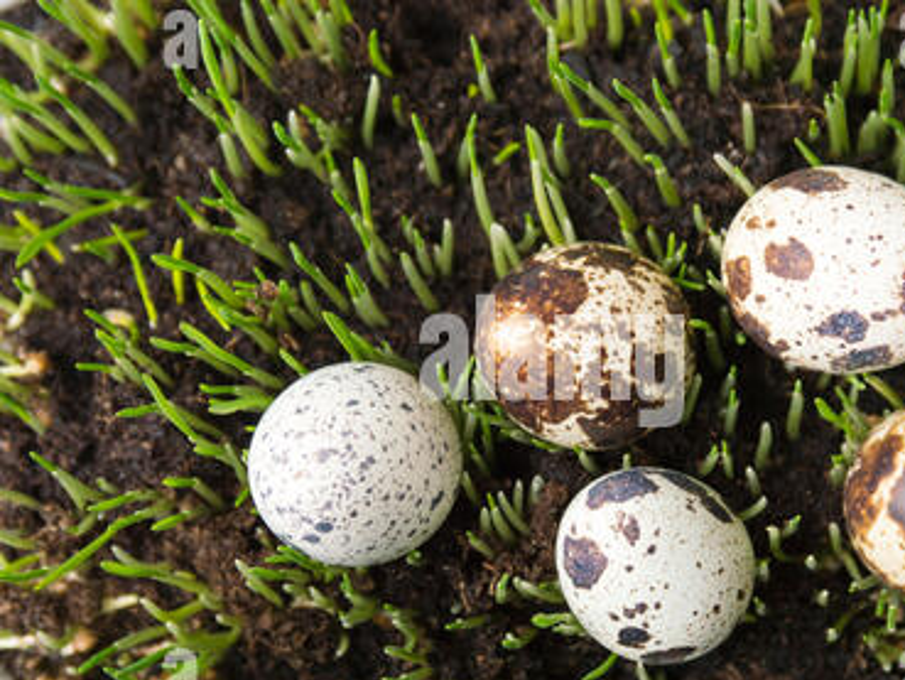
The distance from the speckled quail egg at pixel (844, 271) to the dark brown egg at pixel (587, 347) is 3.3 cm.
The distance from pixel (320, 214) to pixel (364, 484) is 4.8 cm.
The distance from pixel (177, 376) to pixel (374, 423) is 4.0 cm.
